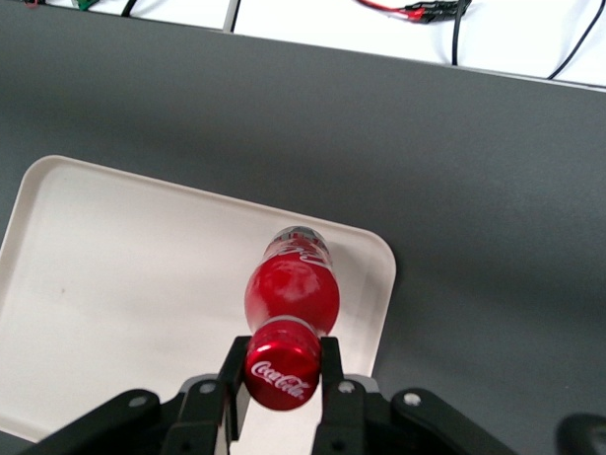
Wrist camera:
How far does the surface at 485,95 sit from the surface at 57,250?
Roughly 444 mm

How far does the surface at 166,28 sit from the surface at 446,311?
Roughly 395 mm

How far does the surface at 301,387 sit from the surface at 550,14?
Roughly 416 mm

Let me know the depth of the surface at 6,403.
Roughly 372 mm

